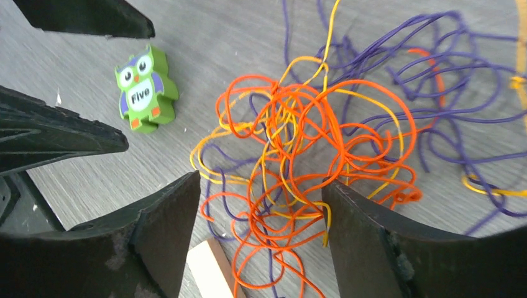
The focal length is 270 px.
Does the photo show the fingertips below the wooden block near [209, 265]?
No
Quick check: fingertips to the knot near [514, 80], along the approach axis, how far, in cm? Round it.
4 centimetres
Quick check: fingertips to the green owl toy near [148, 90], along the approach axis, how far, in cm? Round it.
10 centimetres
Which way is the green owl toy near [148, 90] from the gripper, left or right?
Left
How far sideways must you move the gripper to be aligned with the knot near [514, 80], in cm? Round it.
Right by 14 centimetres
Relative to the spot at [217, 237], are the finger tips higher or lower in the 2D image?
Higher
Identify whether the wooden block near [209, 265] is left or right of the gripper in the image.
Left
